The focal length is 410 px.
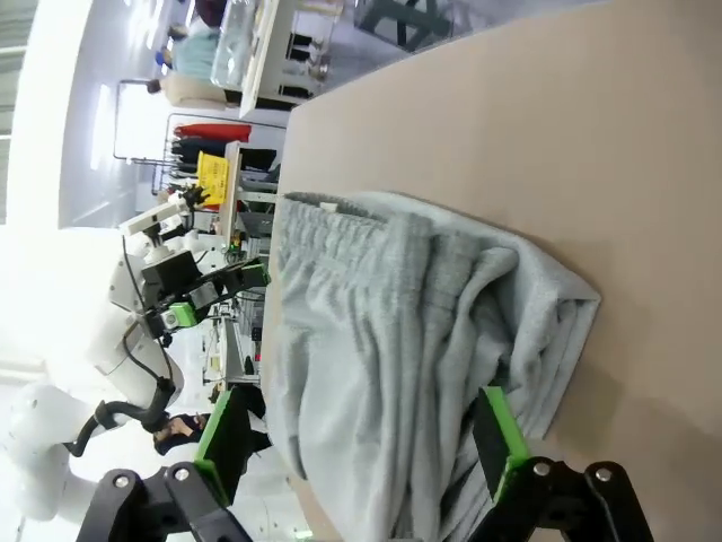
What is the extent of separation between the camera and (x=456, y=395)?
18.4 cm

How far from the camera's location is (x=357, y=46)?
2.987 metres

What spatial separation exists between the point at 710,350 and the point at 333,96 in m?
0.494

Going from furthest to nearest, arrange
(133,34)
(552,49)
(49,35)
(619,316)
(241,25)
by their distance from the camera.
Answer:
(133,34) > (49,35) > (241,25) > (552,49) > (619,316)

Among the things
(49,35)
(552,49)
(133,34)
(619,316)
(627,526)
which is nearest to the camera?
(627,526)

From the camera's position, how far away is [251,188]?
2.755 metres

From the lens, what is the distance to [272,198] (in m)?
2.220

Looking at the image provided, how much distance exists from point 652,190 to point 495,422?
103 mm

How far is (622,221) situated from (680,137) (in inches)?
1.66

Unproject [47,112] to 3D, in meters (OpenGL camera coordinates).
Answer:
(-3.194, 1.708, -2.999)

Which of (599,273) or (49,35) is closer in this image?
(599,273)

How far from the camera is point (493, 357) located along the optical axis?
182 millimetres

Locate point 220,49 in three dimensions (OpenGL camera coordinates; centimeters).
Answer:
(-62.9, 102.7, -153.4)

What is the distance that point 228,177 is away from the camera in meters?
2.353

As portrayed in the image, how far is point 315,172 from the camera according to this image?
54.1cm

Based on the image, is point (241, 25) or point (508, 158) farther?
point (241, 25)

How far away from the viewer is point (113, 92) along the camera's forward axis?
160.04 inches

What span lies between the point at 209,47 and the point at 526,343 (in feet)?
13.183

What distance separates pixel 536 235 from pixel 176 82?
4.307 meters

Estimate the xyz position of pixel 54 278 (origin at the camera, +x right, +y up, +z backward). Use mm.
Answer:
(-3307, 23, -3508)

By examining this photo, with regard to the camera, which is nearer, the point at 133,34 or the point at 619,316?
the point at 619,316

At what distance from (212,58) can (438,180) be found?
150.51 inches

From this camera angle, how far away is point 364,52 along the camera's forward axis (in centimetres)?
282.1
